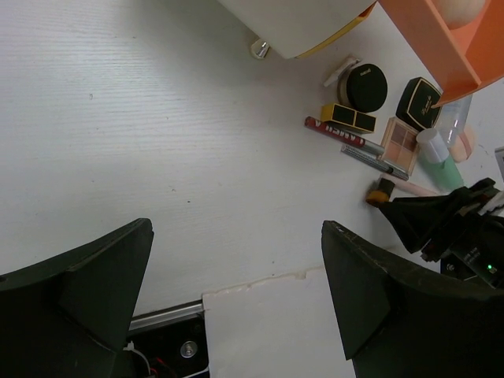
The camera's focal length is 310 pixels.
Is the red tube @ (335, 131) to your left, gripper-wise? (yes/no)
no

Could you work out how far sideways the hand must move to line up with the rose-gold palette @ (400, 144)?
0.232 m to the right

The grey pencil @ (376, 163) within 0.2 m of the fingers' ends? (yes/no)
no

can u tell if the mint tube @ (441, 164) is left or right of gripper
right

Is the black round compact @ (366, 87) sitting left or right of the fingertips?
right

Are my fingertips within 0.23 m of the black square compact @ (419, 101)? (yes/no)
no

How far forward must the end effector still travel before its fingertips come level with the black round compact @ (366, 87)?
about 0.277 m

